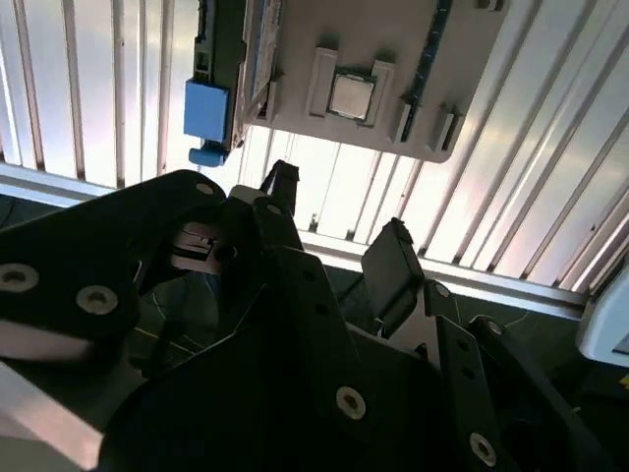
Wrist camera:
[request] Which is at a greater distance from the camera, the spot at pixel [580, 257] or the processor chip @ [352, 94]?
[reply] The spot at pixel [580, 257].
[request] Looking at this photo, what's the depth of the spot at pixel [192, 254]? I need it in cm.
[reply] Approx. 10.7 cm.
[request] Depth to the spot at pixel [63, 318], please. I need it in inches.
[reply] Approx. 2.4 in.
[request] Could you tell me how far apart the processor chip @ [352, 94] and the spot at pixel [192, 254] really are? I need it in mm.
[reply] Approx. 253 mm.
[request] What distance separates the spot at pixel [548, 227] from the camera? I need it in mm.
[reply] Approx. 396 mm.
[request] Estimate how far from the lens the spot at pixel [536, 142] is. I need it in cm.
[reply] Approx. 35.1 cm.
